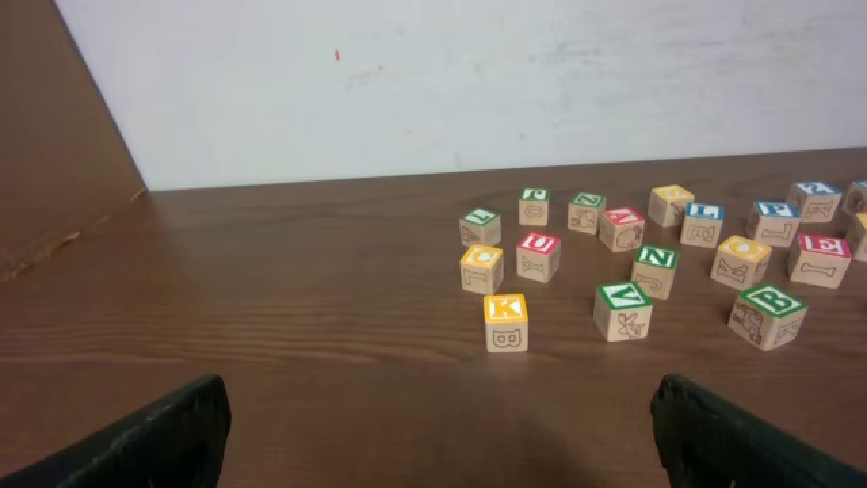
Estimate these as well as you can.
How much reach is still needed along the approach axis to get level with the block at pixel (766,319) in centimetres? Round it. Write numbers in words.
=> Seventeen centimetres
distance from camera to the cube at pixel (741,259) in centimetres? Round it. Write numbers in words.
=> Thirty-four centimetres
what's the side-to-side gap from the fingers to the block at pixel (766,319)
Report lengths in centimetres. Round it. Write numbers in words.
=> Twenty-two centimetres right
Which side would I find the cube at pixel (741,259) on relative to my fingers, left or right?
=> Right
